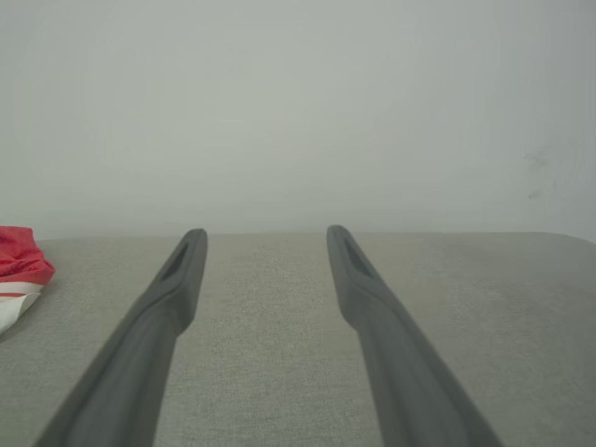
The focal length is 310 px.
Q: At what distance from the camera does the spot at (219, 178) appear, in cm? No need to be exact.
A: That's 61 centimeters.
Q: Estimate depth: the spot at (300, 315). (Unit: cm) No need to be exact.
A: 32 centimeters, roughly.
Q: farther from camera: the spot at (180, 33) than the spot at (595, 290)? Yes or no?
A: yes
Q: Please give distance of the spot at (65, 107) from the spot at (219, 178). (Unit: cm) No need to be exact.
A: approx 30 centimeters
Q: Tell me how far into the scene the spot at (439, 336) sits, measured from the camera. (Unit: cm) No need to be exact.
A: Looks like 31 centimeters.
Q: How distant is the spot at (439, 336) from the spot at (300, 315), in cm? No need to be exact.
A: It comes to 14 centimeters.
